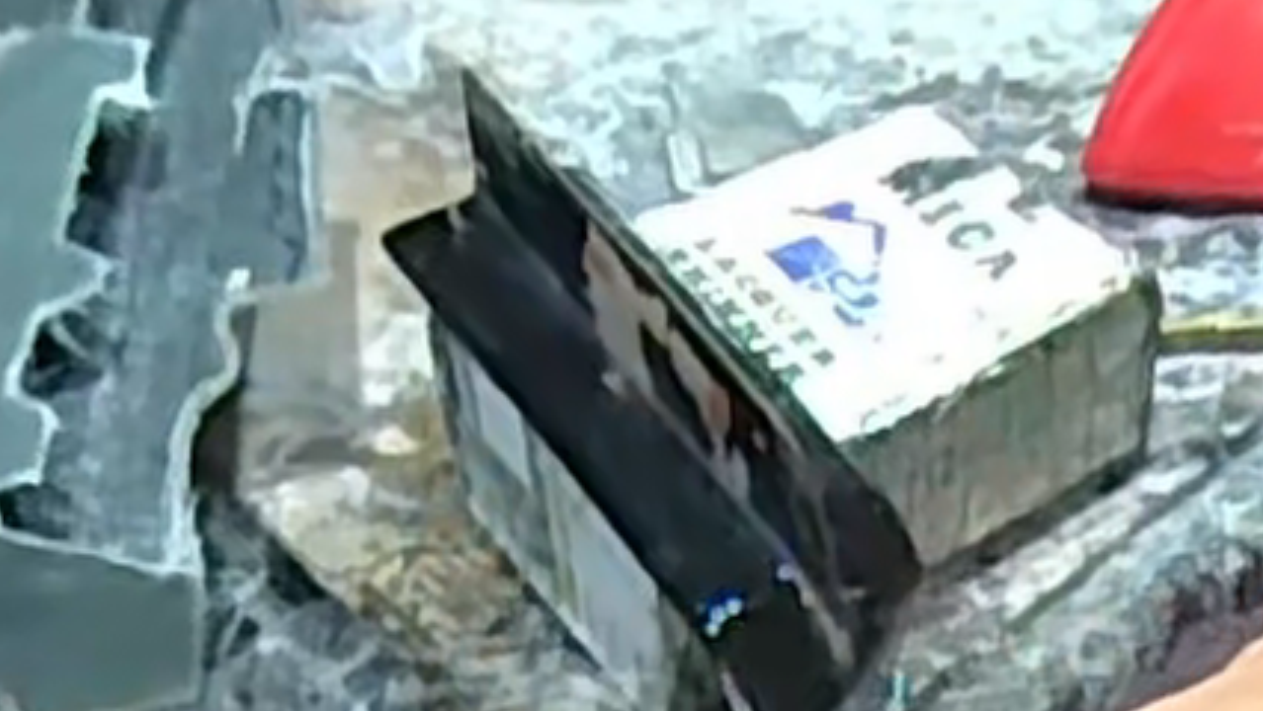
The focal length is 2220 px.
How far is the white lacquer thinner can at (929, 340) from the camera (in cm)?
90.6
